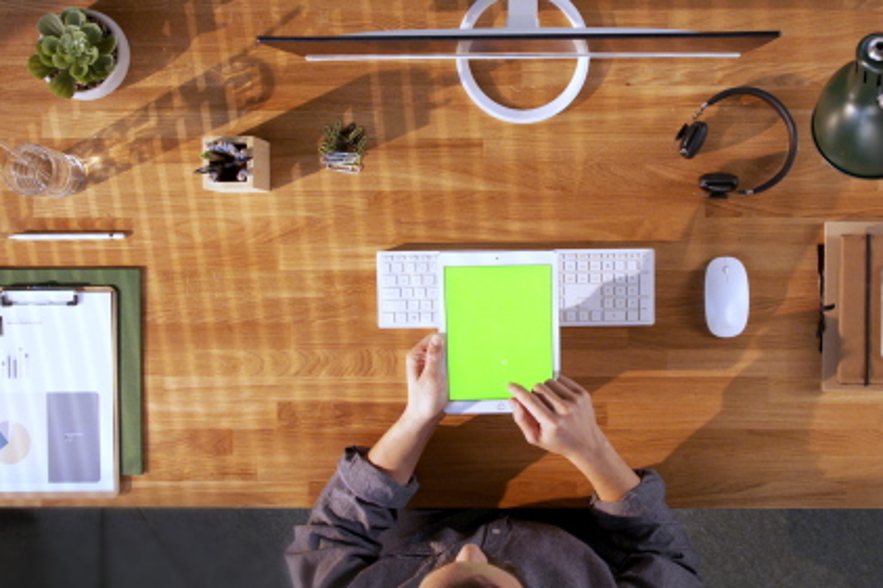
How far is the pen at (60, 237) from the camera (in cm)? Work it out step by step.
Edges: (8, 236), (127, 236)
Physical size parallel to the image plane ≈ 22.4 cm
Size in pixels = 127 - 8 = 119 px
Focal length ≈ 700 px
Distance = focal length · physical size / size in pixels = 700 · 22.4 / 119 = 131.8 cm
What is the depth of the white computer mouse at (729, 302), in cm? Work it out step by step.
Edges: (726, 256), (726, 338)
Physical size parallel to the image plane ≈ 15.3 cm
Size in pixels = 338 - 256 = 82 px
Distance = focal length · physical size / size in pixels = 700 · 15.3 / 82 = 130.6 cm
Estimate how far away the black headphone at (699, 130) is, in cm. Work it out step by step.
Edges: (675, 140), (798, 140)
Physical size parallel to the image plane ≈ 22.5 cm
Size in pixels = 798 - 675 = 123 px
Distance = focal length · physical size / size in pixels = 700 · 22.5 / 123 = 128.0 cm
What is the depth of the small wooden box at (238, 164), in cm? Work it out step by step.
Edges: (197, 169), (270, 169)
Physical size parallel to the image plane ≈ 13.3 cm
Size in pixels = 270 - 197 = 73 px
Distance = focal length · physical size / size in pixels = 700 · 13.3 / 73 = 127.5 cm
